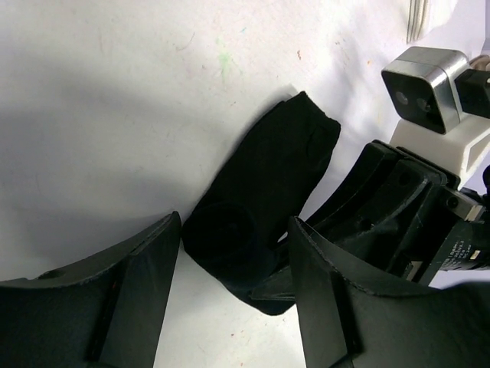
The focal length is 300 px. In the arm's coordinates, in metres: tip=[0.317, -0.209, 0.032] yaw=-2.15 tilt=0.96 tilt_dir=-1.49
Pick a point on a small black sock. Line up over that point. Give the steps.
Small black sock: at (233, 229)
Spot straight below the gripper: (210, 212)
Offset right in the picture ≈ 0.008 m
Offset up in the picture ≈ -0.010 m
Picture right, in the arm's axes = (cos(yaw), sin(yaw)) = (cos(-2.15), sin(-2.15)) = (-0.547, -0.837)
Picture up, in the arm's axes = (-sin(yaw), cos(yaw)) = (0.837, -0.547)
Move = offset right × picture right + offset up × picture up = 0.008 × (-0.547, -0.837) + (-0.010) × (0.837, -0.547) = (-0.013, -0.001) m
New position = tip + move = (0.317, -0.209) + (-0.013, -0.001) = (0.304, -0.210) m
Distance to move = √((-0.013)² + (-0.001)²) = 0.013 m
Lined up before the move (within 0.02 m)? 0.013 < 0.02, so yes
